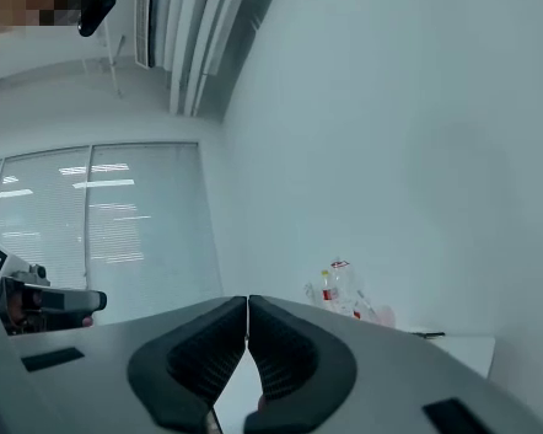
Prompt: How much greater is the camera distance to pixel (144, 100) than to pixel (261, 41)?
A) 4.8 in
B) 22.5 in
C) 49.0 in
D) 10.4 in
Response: B

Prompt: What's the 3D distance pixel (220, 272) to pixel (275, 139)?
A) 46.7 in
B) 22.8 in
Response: A

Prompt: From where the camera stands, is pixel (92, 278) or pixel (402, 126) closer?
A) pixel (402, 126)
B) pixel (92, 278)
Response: A

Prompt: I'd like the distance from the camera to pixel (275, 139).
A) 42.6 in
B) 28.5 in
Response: A

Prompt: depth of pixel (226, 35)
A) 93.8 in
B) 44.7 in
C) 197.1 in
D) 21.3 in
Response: B

